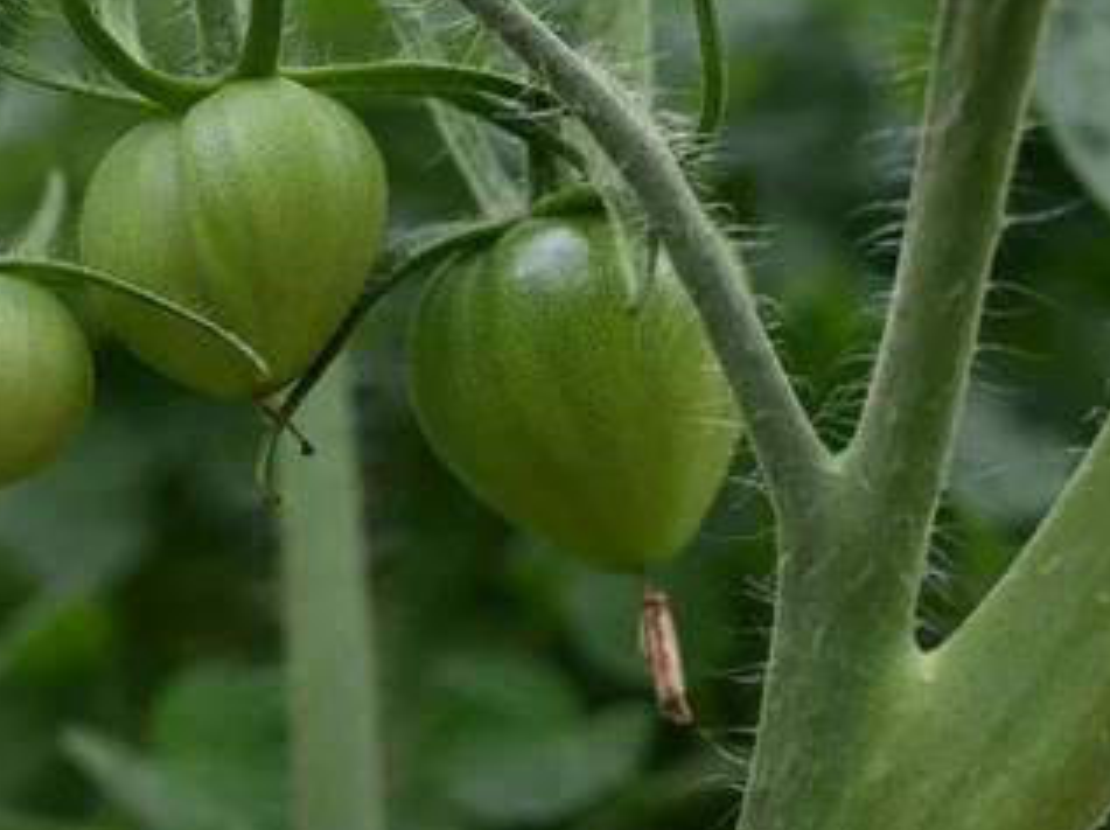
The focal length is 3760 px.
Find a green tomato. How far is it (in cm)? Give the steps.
Location: (572, 393)
Edge pixels: (460, 257), (688, 541)
Apparent span = √((688 − 460)² + (541 − 257)²) = 364 px
True span ≈ 3.3 cm
Distance = focal length × true span ÷ apparent span = 3760 × 3.3 ÷ 364 = 34.1 cm
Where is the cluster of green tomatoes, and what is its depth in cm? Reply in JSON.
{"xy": [257, 292], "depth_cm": 32.3}
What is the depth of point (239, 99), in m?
0.322
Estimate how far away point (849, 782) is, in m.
0.316
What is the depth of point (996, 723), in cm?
31.2
